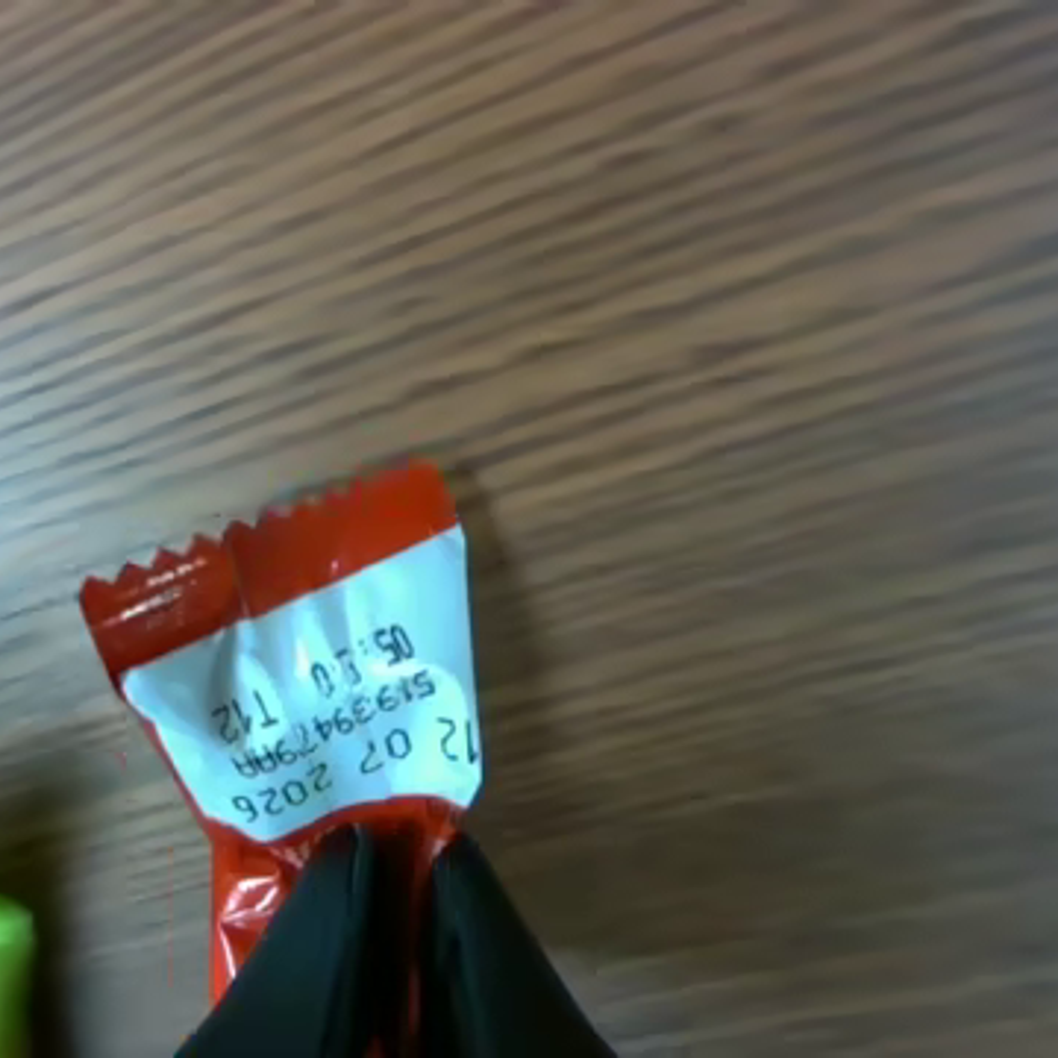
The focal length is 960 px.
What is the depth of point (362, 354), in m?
0.094
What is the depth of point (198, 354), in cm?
9.7
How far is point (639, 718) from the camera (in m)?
0.093
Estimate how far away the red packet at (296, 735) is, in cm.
9.3
